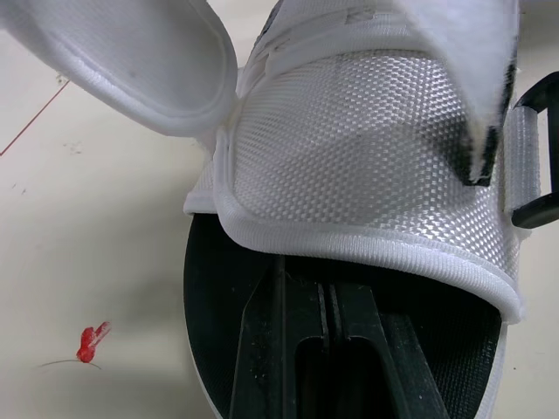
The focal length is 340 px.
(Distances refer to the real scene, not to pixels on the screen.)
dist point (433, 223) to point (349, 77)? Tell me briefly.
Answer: I'd say 3.8 cm.
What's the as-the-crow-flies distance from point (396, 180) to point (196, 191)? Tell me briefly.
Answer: 6.9 cm or so.
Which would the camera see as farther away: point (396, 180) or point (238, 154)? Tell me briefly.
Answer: It's point (238, 154).
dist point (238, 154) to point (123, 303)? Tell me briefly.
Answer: Around 7.7 cm, point to point.
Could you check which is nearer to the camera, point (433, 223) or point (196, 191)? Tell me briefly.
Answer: Point (433, 223) is nearer the lens.
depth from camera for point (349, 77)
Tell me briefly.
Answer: About 7.8 cm.
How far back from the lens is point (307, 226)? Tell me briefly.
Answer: About 6.7 cm.
